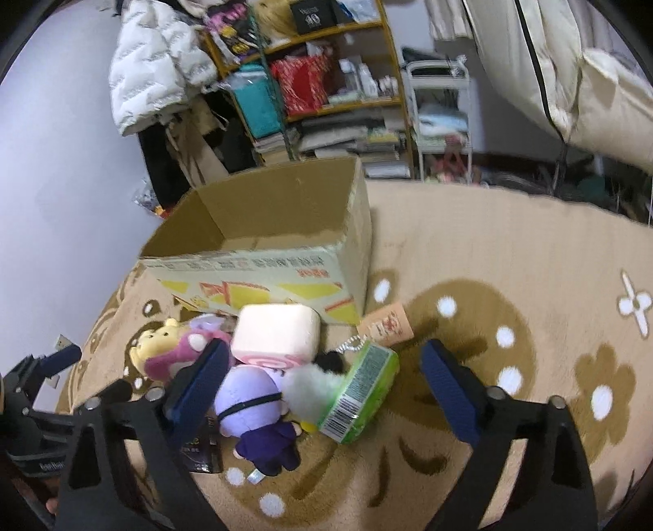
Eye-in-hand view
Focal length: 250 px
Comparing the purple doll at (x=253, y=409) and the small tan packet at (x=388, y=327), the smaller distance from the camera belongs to the purple doll.
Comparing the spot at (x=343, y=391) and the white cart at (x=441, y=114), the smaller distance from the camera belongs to the spot at (x=343, y=391).
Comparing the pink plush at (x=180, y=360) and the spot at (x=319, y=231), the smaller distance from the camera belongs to the pink plush at (x=180, y=360).
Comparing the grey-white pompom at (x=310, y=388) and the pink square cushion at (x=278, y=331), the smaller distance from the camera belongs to the grey-white pompom.
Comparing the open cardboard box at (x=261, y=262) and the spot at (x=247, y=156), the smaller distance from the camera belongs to the open cardboard box at (x=261, y=262).
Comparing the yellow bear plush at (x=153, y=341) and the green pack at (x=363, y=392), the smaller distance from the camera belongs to the green pack.
